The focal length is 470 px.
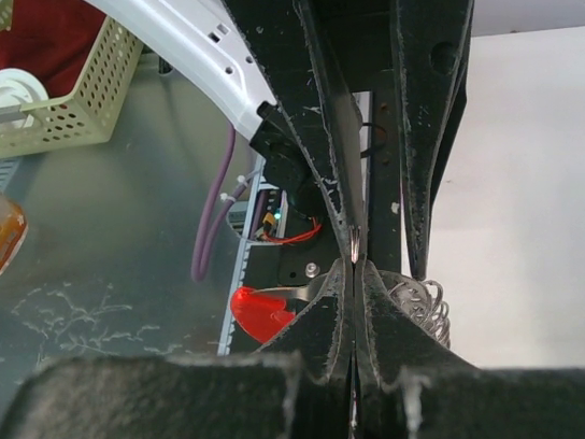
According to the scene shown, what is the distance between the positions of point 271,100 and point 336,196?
0.230 meters

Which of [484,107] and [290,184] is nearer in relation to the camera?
[290,184]

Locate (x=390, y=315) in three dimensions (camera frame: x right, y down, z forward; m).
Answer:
(0.021, 0.020, 0.095)

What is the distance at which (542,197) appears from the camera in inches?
16.62

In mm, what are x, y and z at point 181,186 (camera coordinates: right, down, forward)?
(-126, -38, 557)

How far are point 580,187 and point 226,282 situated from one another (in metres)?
0.359

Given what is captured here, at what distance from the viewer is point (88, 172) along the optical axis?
2.009ft

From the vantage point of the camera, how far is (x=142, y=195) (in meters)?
0.567

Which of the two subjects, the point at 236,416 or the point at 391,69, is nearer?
the point at 236,416

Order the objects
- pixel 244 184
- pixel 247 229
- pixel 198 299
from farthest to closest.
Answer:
pixel 244 184, pixel 247 229, pixel 198 299

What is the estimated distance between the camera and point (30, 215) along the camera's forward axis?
0.597m

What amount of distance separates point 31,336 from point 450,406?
548 mm

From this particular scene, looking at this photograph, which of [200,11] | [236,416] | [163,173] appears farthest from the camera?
[163,173]

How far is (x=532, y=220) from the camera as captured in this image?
413 millimetres

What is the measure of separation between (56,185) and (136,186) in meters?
0.113

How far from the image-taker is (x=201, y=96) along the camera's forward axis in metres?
0.639

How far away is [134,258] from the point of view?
516 mm

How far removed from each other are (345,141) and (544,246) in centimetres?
32.8

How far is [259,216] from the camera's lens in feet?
1.658

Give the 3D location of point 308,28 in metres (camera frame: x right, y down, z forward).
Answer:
(0.004, -0.050, 0.121)

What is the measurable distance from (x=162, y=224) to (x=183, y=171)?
7.3 centimetres

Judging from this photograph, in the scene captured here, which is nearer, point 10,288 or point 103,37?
point 10,288

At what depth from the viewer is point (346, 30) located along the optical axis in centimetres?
15.0
